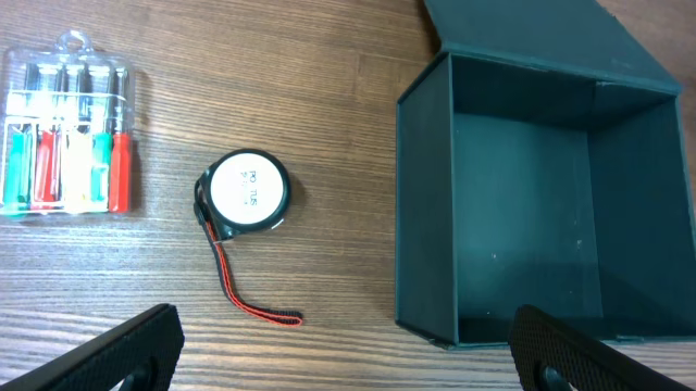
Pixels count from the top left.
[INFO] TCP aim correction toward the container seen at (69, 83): left: 18.3 cm / up: 3.9 cm
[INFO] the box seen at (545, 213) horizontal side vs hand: right
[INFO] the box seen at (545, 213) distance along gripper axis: 20.4 cm
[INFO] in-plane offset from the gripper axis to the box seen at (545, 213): right: 17.6 cm / down: 7.9 cm
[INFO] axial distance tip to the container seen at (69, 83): 16.8 cm
